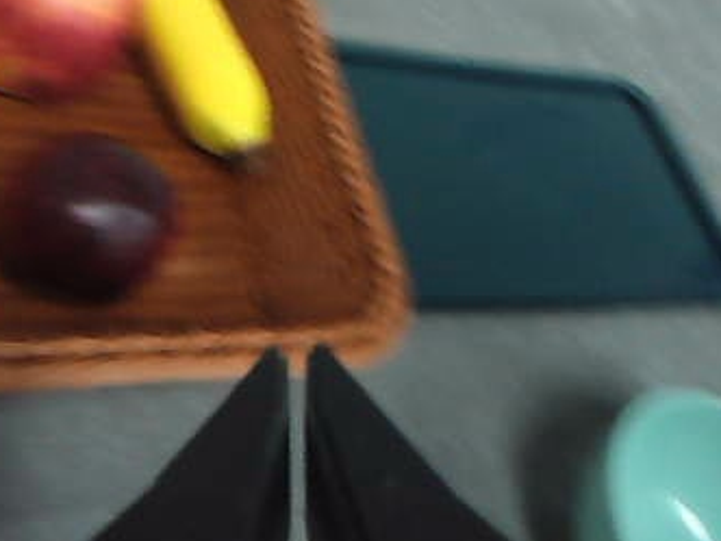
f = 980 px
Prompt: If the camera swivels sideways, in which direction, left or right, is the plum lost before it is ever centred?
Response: right

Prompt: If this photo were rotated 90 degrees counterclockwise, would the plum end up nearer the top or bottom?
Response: bottom

